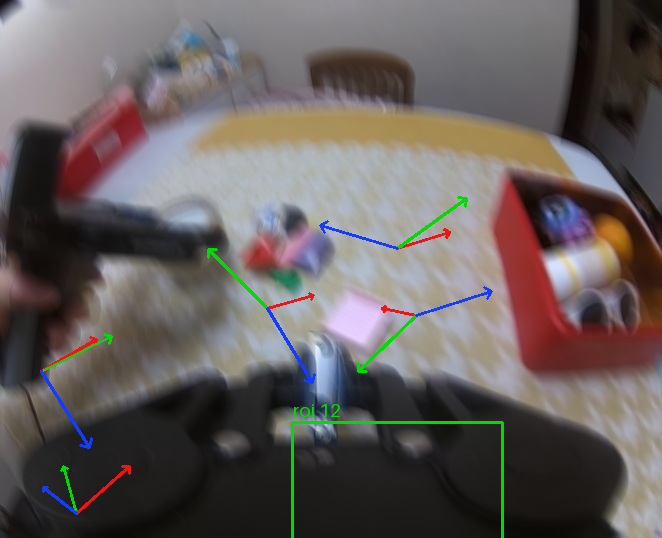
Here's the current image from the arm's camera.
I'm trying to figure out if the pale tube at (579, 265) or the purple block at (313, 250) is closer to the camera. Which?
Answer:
The pale tube.
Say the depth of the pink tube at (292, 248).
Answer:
About 27.8cm.
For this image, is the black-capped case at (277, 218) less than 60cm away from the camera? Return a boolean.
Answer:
True
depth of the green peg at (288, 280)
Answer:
About 25.8cm.
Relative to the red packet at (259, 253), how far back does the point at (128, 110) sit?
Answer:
About 27.7cm.
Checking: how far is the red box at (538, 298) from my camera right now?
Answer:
About 17.5cm.
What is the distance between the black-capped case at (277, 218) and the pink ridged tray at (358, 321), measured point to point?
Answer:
About 14.0cm.
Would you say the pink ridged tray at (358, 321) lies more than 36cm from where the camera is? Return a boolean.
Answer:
False
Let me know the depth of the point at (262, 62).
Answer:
About 102.4cm.
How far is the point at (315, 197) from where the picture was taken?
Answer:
About 34.8cm.
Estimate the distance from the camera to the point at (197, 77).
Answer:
About 75.1cm.
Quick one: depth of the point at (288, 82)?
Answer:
About 108.9cm.
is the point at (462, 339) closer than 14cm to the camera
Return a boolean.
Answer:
False
